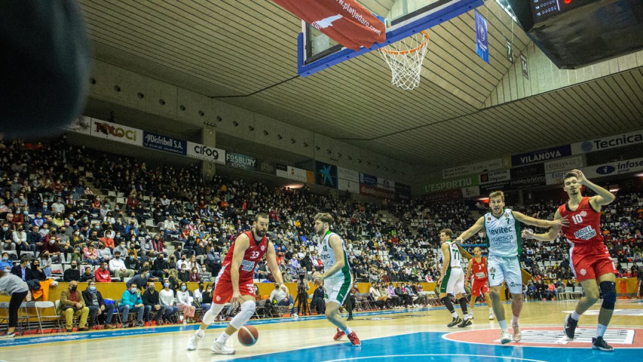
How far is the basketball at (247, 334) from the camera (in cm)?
680.5
